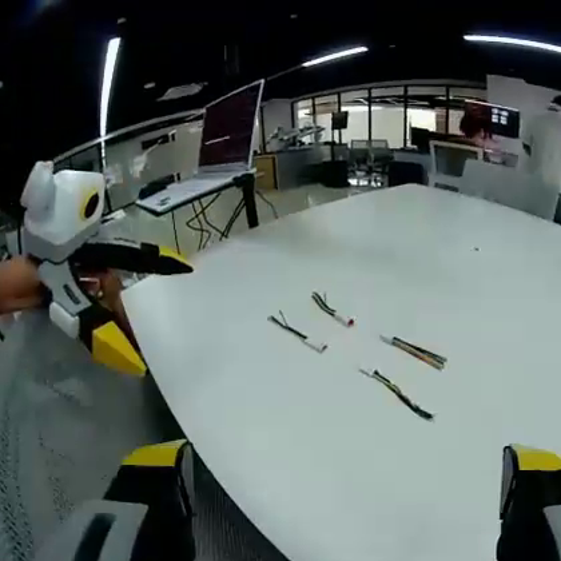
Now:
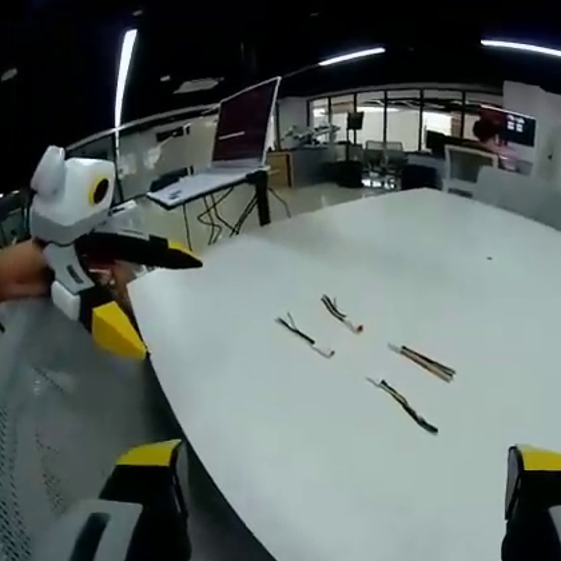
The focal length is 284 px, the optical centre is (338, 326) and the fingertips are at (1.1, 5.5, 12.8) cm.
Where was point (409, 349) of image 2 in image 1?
[400, 340]
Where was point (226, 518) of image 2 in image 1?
[232, 518]
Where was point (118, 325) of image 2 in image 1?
[118, 345]
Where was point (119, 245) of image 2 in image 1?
[111, 254]
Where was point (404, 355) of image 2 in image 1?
[395, 346]
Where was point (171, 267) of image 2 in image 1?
[163, 273]
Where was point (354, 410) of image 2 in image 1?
[349, 401]
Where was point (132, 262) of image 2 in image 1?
[125, 270]
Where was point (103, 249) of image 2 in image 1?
[97, 256]
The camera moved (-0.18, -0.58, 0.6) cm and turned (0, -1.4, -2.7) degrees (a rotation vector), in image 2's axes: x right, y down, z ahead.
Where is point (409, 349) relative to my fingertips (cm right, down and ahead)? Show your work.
In image 1: (400, 340)
Lens distortion: small
With the camera's turn undone = (400, 340) rotated by (0, 1.4, 2.7) degrees = (407, 343)
Shift in y = 343 - 349 = -6 px, too small to triangulate
Depth: about 31.1 cm
Right of the camera = (x - centre x) * depth / focal length = (409 - 338) * 31.1 / 284 = 7.8 cm
Down from the camera = (y - centre y) * depth / focal length = (349 - 326) * 31.1 / 284 = 2.5 cm
Offset = (right, down, depth) - fingertips = (7.8, 2.5, 31.1) - (1.1, 5.5, 12.8) = (6.7, -3.0, 18.3) cm
Is that point where the fingertips would close? no
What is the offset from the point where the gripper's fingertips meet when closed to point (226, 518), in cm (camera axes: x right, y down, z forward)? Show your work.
In image 1: (232, 518)
Lens distortion: too large to triangulate
Depth: about 16.5 cm
Right of the camera: about -8.4 cm
Down from the camera: about 14.5 cm
Offset = (right, down, depth) - fingertips = (-8.4, 14.5, 16.5) - (1.1, 5.5, 12.8) = (-9.5, 9.0, 3.7) cm
Is that point where the fingertips would close? no
